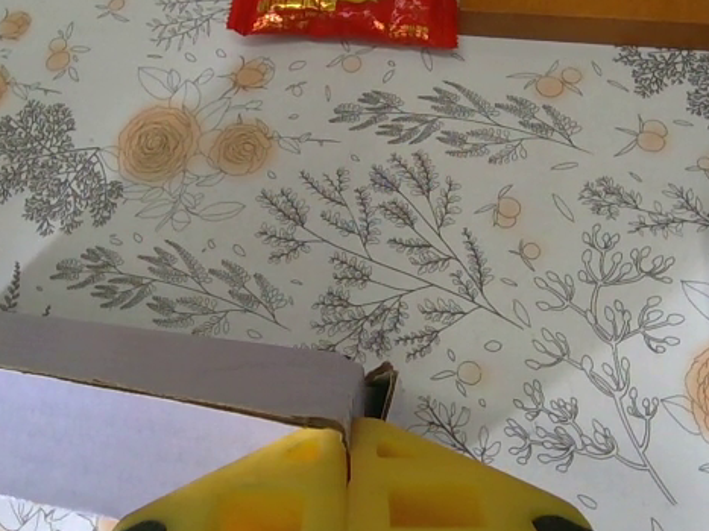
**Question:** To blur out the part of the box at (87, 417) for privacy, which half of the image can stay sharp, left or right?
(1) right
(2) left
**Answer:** 1

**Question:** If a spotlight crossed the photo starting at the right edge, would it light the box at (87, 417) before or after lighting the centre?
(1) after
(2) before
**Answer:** 1

